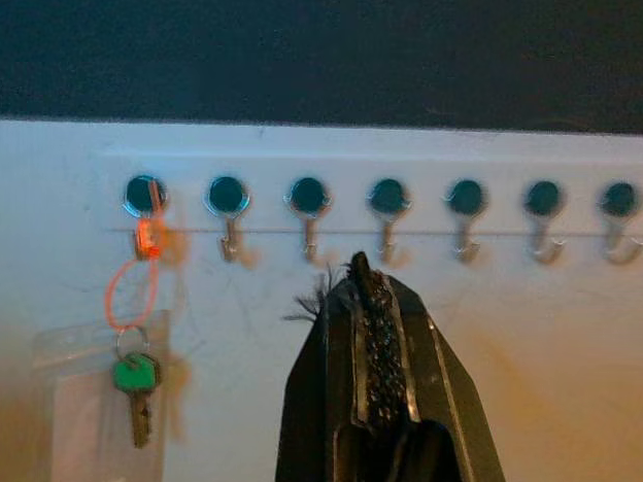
- How long would a straight line from pixel x=33, y=118 to pixel x=156, y=390 be (mm)?
- 149mm
- Can you tell how far pixel x=581, y=215 is from the camera (mm)?
- 211mm
- At what distance from the camera does pixel x=70, y=428 appear (mm)?
- 210mm
- Say whether pixel x=426, y=380 is located less than 45mm from the camera that shot this.
- no
- What's the depth to pixel x=492, y=293 (mm)?
- 217mm
- is the camera less than 500mm away from pixel x=156, y=390
- yes
- Distance of pixel x=33, y=118 from the lens (mm)?
- 206mm
- Find the depth of pixel x=319, y=169. Measure in mm.
- 208mm
